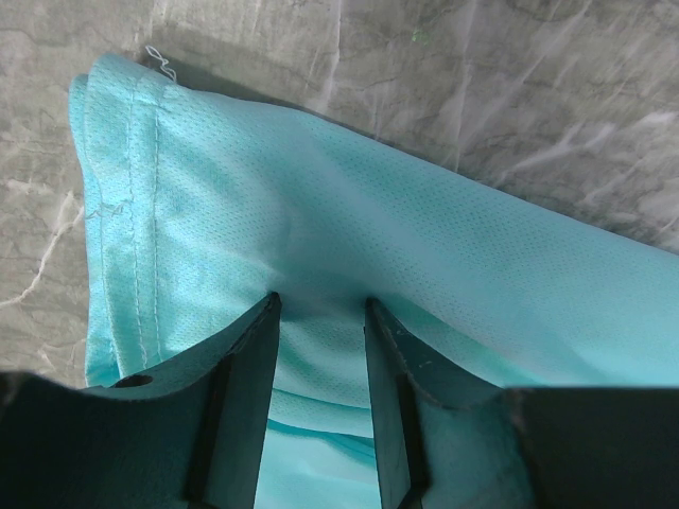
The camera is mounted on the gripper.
Ranking the point at (x=222, y=483) and the point at (x=663, y=160) by depth, the farther comes out as the point at (x=663, y=160).
Ranking the point at (x=279, y=444) and the point at (x=551, y=232) by depth, the farther comes out as the point at (x=279, y=444).
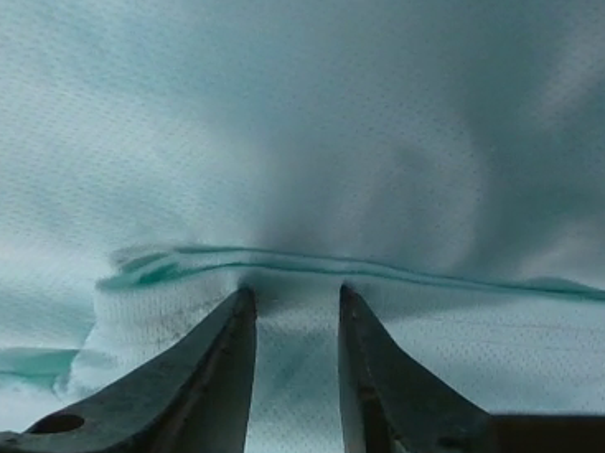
Ranking the point at (x=556, y=63) and the point at (x=144, y=328) by depth, the farther comes out as the point at (x=144, y=328).
Ranking the point at (x=529, y=40) and the point at (x=279, y=397) by depth, the farther comes out as the point at (x=279, y=397).
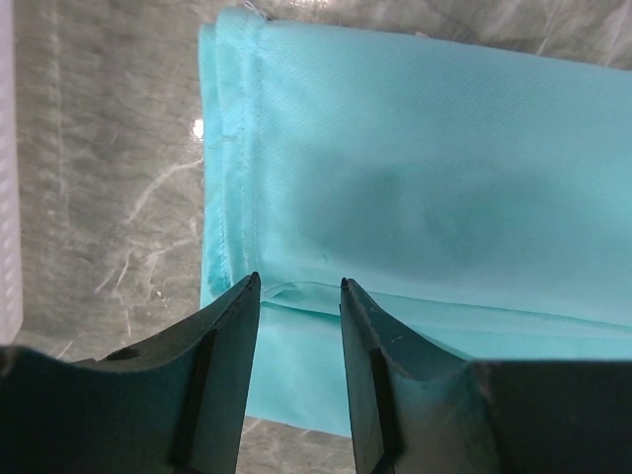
Ranking the point at (x=398, y=351) and the point at (x=299, y=188) by depth, the farther comes out as the point at (x=299, y=188).
Ranking the point at (x=27, y=123) and the point at (x=269, y=419) by depth, the farther comes out as the point at (x=269, y=419).
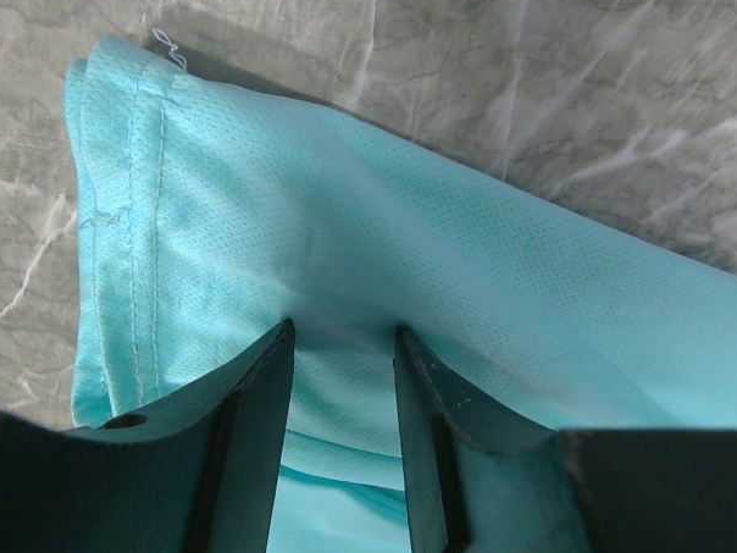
Ranking the point at (x=707, y=520) and the point at (x=577, y=79) by depth, the farther comes out as the point at (x=577, y=79).
Ranking the point at (x=431, y=219) and the point at (x=527, y=17) by depth, the farther comes out as the point at (x=431, y=219).
